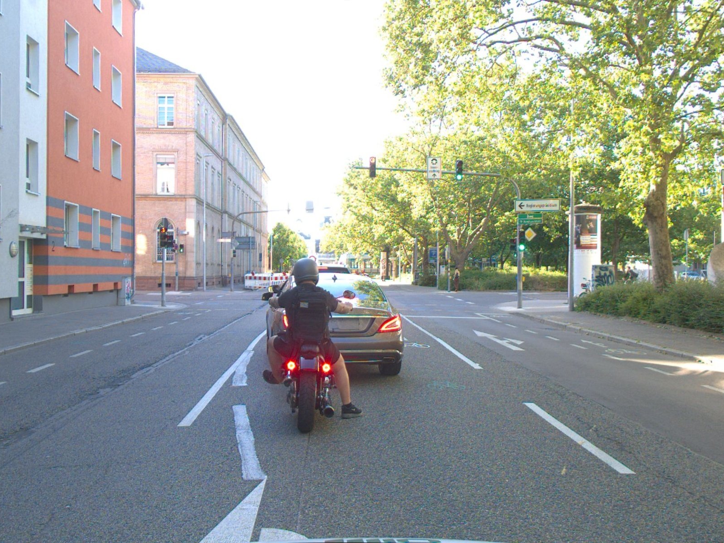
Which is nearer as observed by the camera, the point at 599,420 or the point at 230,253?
the point at 599,420

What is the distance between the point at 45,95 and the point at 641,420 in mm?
19494

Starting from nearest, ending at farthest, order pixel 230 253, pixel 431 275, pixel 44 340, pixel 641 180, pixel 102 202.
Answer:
1. pixel 44 340
2. pixel 641 180
3. pixel 102 202
4. pixel 230 253
5. pixel 431 275

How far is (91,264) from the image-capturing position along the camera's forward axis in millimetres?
25484

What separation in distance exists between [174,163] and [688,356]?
39.5 metres

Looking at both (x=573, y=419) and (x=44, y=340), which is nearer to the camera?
(x=573, y=419)

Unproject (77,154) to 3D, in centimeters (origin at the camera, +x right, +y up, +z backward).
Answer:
(-951, 374, -2419)

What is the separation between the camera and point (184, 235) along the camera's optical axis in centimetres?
4787

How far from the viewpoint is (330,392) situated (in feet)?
25.4

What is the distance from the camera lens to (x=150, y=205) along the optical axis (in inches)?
1882

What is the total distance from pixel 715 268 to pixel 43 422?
16216 mm

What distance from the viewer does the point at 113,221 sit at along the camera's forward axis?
92.7 feet

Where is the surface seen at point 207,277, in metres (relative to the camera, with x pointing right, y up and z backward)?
(-11.20, -0.38, -52.59)

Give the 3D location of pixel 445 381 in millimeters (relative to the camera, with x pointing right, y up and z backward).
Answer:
(1147, -1447, -10130)

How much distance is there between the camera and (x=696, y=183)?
2653 cm

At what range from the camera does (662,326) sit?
1950 cm

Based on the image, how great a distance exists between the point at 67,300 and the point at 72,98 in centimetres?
626

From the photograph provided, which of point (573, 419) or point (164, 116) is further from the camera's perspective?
point (164, 116)

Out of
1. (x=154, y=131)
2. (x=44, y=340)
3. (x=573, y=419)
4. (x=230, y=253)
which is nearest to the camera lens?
(x=573, y=419)

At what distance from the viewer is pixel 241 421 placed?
7203 millimetres

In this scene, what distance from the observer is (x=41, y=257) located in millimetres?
21626

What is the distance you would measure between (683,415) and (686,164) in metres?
20.2

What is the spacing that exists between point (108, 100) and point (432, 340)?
1755 cm
